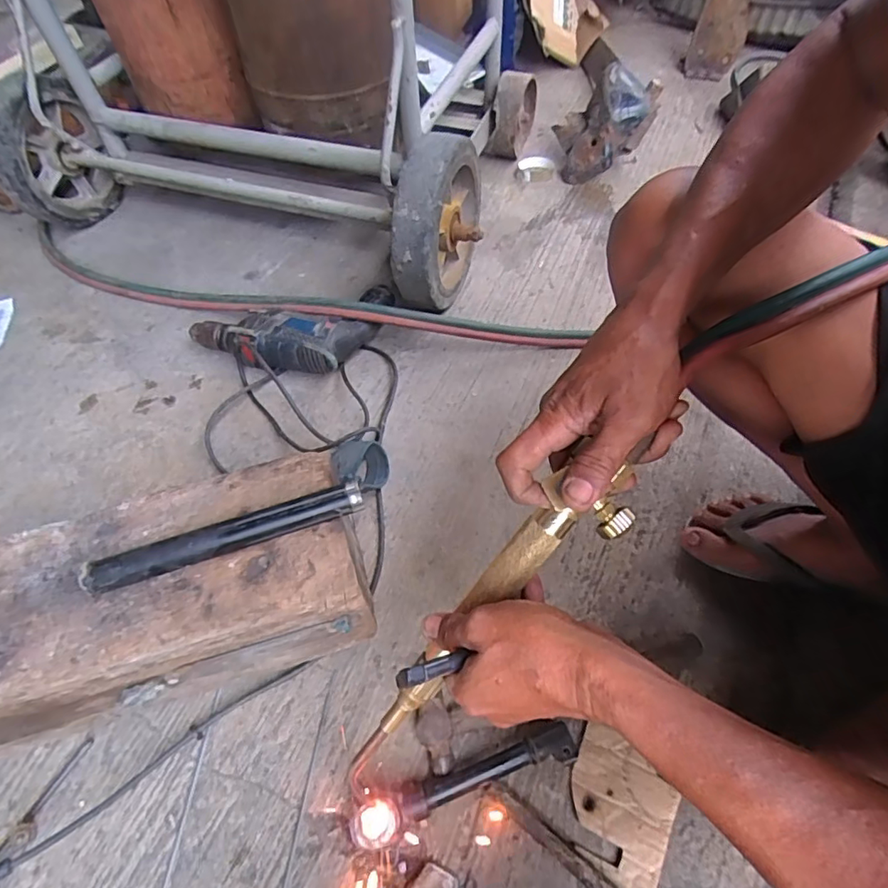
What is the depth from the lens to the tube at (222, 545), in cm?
45.4
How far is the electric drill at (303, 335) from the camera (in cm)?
79.2
